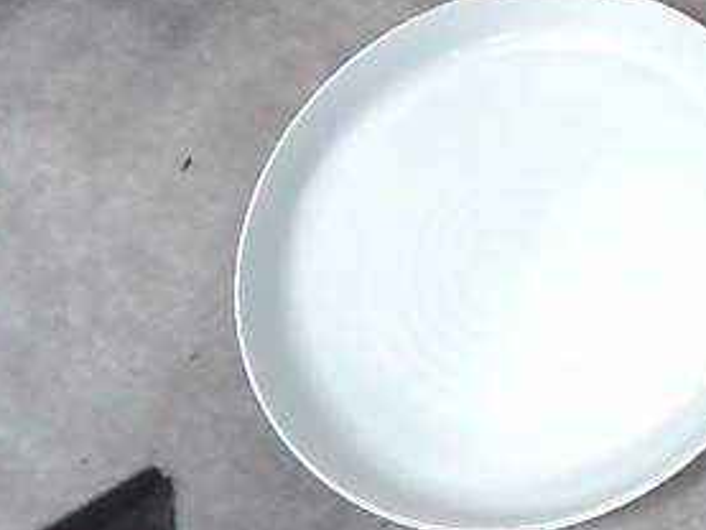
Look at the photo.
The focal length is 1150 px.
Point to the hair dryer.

I don't see any hair dryer in this image.

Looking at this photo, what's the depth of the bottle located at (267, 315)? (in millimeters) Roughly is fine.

I don't see a bottle.

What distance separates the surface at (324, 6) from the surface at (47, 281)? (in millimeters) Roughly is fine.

146 millimetres

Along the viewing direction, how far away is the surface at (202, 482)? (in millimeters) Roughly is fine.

Estimated at 390 millimetres.

